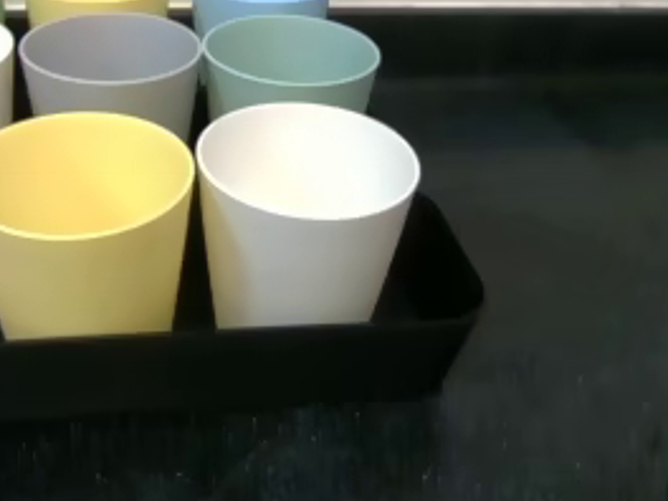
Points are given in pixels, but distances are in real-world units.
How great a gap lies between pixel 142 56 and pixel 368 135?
0.386ft

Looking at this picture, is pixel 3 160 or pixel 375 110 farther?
pixel 375 110

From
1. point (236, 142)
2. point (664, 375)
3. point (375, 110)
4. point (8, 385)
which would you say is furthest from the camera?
point (375, 110)

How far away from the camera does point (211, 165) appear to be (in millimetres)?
280

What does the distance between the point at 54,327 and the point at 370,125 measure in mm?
129

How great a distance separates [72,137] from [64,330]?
0.226 ft

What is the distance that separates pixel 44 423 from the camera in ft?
0.92

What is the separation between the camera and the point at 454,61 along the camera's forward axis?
0.53 meters

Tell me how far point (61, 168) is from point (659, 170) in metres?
0.34

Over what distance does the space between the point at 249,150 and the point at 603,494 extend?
167 millimetres

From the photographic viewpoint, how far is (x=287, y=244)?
0.826 feet

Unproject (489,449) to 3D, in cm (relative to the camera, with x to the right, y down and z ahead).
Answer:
(5.2, 6.8, 29.7)

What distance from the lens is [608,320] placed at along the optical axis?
36.2 cm

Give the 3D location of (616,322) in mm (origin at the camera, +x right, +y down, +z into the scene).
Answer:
(116, 29, 361)

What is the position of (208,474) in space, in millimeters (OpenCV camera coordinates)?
(-42, 73, 272)

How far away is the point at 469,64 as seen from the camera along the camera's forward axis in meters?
0.54

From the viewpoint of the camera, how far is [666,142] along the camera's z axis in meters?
0.50

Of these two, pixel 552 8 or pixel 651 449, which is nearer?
pixel 651 449

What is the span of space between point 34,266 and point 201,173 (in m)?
0.06

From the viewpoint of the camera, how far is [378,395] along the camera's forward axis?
0.30 metres

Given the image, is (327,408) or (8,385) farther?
(327,408)

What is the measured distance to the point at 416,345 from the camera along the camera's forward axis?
0.28 metres

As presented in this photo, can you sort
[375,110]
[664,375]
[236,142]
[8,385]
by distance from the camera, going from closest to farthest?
[8,385] → [236,142] → [664,375] → [375,110]
